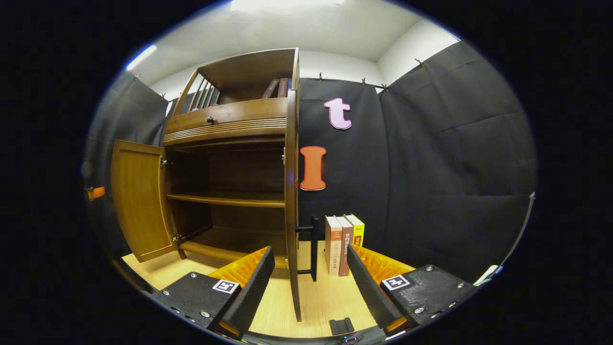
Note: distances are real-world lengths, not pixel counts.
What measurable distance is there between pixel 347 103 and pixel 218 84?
0.272 m

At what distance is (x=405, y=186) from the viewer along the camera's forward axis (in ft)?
0.790

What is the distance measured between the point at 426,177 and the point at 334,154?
175 millimetres

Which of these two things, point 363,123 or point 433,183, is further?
point 363,123

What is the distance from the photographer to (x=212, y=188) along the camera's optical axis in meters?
0.229

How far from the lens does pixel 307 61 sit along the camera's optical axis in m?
0.393

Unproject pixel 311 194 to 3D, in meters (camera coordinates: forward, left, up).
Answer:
(0.274, -0.006, -0.037)

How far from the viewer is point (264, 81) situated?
0.216 meters

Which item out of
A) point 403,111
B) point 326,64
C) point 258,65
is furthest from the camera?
point 326,64

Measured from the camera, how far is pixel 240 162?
9.20 inches

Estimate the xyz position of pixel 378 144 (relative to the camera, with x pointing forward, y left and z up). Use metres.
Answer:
(0.278, -0.142, 0.072)

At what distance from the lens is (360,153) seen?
0.277m

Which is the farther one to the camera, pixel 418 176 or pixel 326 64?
pixel 326 64

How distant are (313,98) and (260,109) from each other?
0.665 feet

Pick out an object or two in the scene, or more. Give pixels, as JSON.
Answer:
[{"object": "small black block", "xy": [341, 326]}]

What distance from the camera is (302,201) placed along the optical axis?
273 mm

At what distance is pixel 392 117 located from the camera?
0.270 metres

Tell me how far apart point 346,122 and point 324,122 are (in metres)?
0.044
